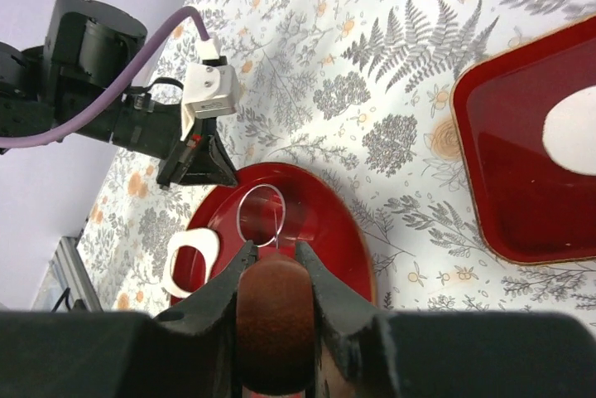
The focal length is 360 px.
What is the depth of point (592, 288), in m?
0.24
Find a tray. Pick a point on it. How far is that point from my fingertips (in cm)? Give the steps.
Where the fingertips would meet: pixel (277, 247), depth ≈ 14.9 cm
Tray: pixel (552, 211), depth ≈ 25.7 cm
Forward = object depth - fingertip depth = 25.7 - 14.9 = 10.8 cm
Right of the fingertips ≈ 20.0 cm
Down from the fingertips ≈ -1.3 cm
Straight-line distance = √(forward² + right² + down²) = √(10.8² + 20.0² + (-1.3)²) = 22.8 cm
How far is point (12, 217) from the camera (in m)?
0.78
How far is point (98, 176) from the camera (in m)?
0.84
